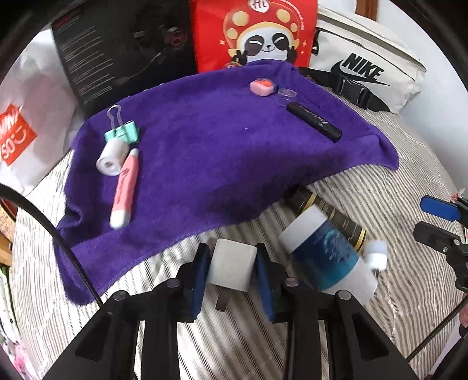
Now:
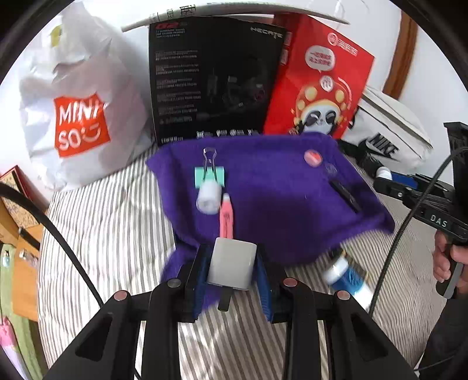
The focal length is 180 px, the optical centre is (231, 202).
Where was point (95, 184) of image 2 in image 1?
[44, 179]
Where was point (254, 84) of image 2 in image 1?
[166, 29]
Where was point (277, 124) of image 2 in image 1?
[209, 61]
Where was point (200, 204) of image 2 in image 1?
[102, 167]
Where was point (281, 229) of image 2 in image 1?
[201, 174]
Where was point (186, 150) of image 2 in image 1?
[102, 118]
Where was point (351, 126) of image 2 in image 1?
[316, 51]
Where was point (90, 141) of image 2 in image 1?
[20, 143]
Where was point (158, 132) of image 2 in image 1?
[86, 112]
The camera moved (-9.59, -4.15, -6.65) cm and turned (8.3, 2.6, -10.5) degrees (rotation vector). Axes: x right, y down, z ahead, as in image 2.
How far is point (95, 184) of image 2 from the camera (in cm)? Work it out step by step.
Same point in image 1: (44, 179)
Lens distortion: too large to triangulate
Depth by eye ≈ 23.9 cm
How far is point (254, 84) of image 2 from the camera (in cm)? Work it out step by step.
Same point in image 1: (166, 29)
Lens distortion: too large to triangulate
Depth by eye ≈ 25.3 cm
